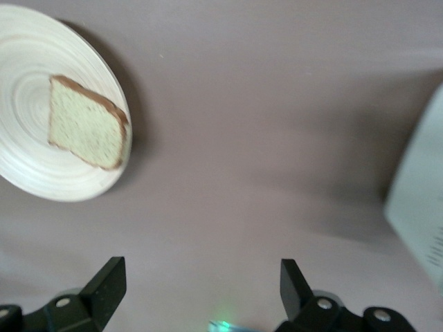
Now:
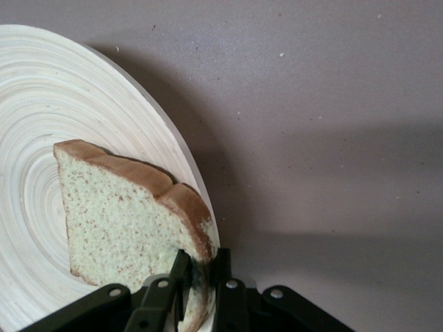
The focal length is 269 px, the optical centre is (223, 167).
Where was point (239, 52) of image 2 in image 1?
[145, 51]
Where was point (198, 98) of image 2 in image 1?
[124, 65]
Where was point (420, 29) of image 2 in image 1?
[207, 66]
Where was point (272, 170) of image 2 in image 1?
[151, 104]
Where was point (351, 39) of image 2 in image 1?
[187, 62]
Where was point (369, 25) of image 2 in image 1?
[193, 59]
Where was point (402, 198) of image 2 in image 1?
[196, 125]
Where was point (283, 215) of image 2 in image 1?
[153, 124]
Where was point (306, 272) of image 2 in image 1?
[160, 149]
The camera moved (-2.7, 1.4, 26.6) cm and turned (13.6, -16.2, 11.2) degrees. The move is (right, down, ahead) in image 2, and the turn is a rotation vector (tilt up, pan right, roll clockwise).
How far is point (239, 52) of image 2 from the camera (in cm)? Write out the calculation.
Same point in image 1: (145, 51)
Lens distortion: small
Corrected for the turn = (145, 51) rotated by (-13.6, 16.2, -11.2) degrees = (213, 133)
Shift in y = 133 − 52 = 81 px
Pixels from centre = 133 − 167 = -34 px
Depth = (focal length × move down − pixels from centre × move ahead) / shift = (269 × 1.4 − (-34) × 26.6) / 81 = (376.6 − (-904.4)) / 81 = 1281 / 81 = 15.8 cm
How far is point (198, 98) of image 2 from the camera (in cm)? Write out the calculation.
Same point in image 1: (124, 65)
Lens distortion: small
Corrected for the turn = (124, 65) rotated by (-13.6, 16.2, -11.2) degrees = (197, 149)
Shift in y = 149 − 98 = 51 px
Pixels from centre = 149 − 167 = -18 px
Depth = (focal length × move down − pixels from centre × move ahead) / shift = (269 × 1.4 − (-18) × 26.6) / 51 = (376.6 − (-478.8)) / 51 = 855.4 / 51 = 16.8 cm
